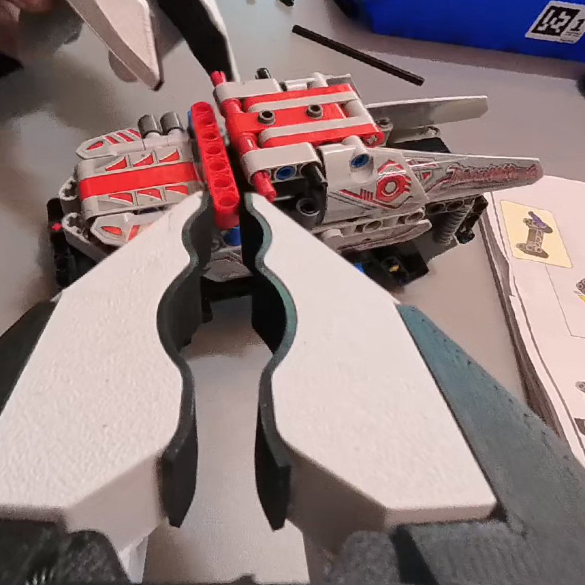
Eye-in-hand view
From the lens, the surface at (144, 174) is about 16.3 centimeters away.
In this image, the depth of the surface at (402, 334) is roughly 9.2 centimeters.
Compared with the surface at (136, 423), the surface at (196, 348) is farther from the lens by 14.6 centimeters.
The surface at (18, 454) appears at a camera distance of 6.7 centimeters.
